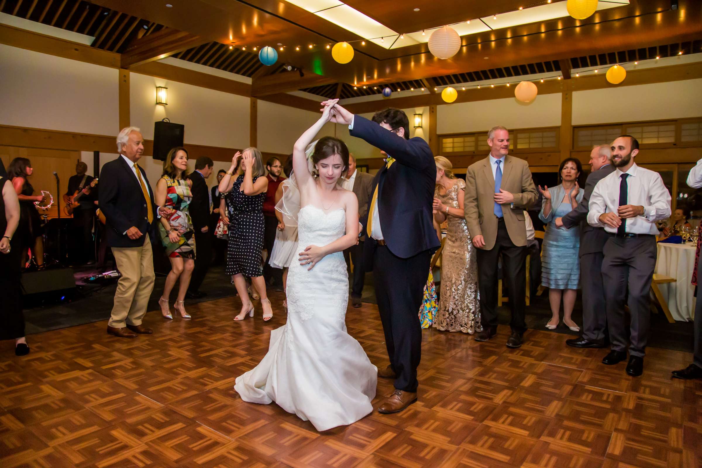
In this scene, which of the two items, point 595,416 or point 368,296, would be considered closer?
point 595,416

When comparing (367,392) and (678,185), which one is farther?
(678,185)

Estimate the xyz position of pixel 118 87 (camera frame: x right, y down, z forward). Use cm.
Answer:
(-440, -277, 891)

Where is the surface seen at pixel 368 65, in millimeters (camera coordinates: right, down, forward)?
(324, -3131, 8781)

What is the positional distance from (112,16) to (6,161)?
301 centimetres

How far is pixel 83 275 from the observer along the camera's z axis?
23.1 ft

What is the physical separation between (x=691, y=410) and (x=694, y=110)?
8.73m

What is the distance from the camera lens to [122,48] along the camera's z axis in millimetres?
8898

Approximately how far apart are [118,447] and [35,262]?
4.73 metres

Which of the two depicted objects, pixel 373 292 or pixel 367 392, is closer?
pixel 367 392

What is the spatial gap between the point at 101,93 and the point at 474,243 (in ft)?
26.1

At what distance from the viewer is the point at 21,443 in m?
2.14

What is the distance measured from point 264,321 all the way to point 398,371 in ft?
6.89

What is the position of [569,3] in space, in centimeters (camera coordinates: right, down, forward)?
(214, -226, 463)

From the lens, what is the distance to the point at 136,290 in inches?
155

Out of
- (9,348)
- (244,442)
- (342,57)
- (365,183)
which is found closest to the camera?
(244,442)

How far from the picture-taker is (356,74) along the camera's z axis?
30.3 feet

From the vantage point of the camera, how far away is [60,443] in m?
2.15

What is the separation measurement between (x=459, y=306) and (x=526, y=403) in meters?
1.50

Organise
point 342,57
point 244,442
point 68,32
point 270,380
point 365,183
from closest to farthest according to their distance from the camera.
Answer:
point 244,442, point 270,380, point 365,183, point 342,57, point 68,32

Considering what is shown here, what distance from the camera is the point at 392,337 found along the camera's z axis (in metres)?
2.68

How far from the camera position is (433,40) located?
5.80 metres

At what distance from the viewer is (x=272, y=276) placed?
20.8ft
